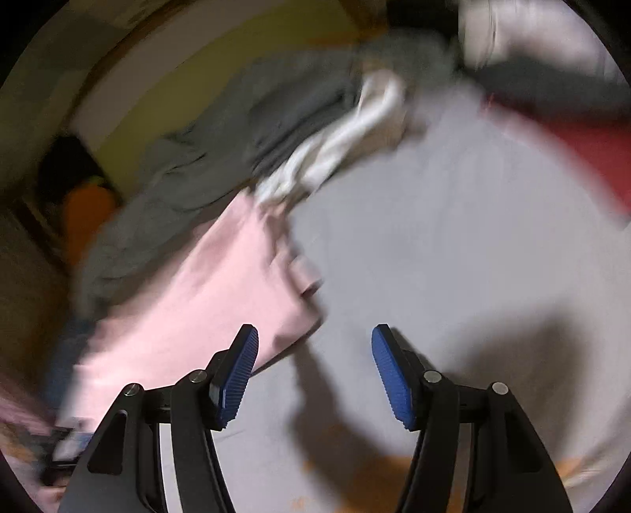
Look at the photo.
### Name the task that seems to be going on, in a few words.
Picking up or sorting clothes

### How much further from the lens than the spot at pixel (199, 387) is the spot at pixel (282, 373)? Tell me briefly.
My estimate is 6.6 centimeters.

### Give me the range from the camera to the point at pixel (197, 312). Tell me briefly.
Approximately 22.3 centimeters.

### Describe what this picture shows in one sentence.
A two-fingered black gripper with blue pads is held over a light grey cloth-like surface, with a pink cloth and other fabrics in grey, white and red around it.

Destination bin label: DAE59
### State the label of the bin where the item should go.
The item should go in the bin labelled DAE59.

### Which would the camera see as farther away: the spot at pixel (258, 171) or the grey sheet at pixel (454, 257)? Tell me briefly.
The more distant is the spot at pixel (258, 171).

